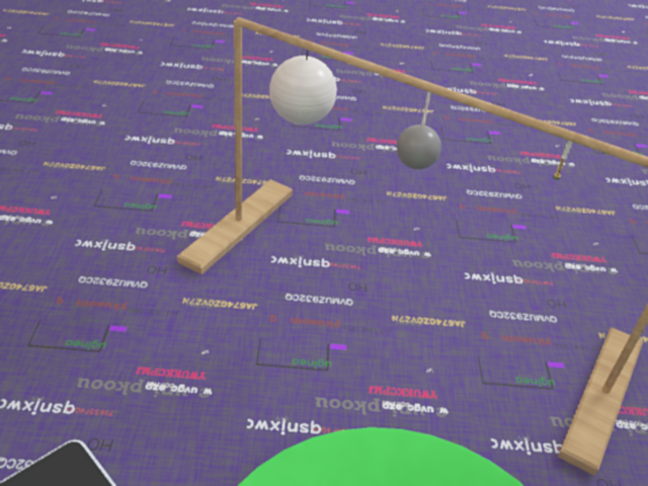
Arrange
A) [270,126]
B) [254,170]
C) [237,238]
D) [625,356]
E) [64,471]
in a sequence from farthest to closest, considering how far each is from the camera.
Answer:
[270,126] > [254,170] > [237,238] > [625,356] > [64,471]

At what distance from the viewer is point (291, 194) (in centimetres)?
79.2

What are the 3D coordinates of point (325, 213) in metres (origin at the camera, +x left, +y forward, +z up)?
(-0.002, 0.778, 0.033)

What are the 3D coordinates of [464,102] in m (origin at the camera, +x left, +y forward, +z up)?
(-0.104, 0.524, 0.104)

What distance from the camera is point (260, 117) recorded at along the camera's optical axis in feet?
3.013

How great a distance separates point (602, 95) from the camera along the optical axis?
103.9 cm

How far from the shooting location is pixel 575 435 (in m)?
0.566

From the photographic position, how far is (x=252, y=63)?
103.2cm

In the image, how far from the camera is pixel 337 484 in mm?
518

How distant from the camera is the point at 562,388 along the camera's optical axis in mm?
617

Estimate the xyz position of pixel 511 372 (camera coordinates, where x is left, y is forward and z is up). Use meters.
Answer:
(-0.166, 0.626, -0.114)

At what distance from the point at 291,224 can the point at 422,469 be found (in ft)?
1.041

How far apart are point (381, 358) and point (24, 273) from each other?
1.134ft

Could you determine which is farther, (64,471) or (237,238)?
(237,238)

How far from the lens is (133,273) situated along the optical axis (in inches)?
26.91

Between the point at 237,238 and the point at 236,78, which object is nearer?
the point at 236,78

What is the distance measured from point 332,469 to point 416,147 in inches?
9.96

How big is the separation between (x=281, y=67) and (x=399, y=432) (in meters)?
0.308

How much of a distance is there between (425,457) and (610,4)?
3.579ft

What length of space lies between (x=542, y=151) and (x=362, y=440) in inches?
20.61

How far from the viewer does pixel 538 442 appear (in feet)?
1.877

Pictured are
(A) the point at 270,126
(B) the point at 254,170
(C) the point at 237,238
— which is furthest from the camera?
(A) the point at 270,126

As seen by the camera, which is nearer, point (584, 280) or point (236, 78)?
point (236, 78)
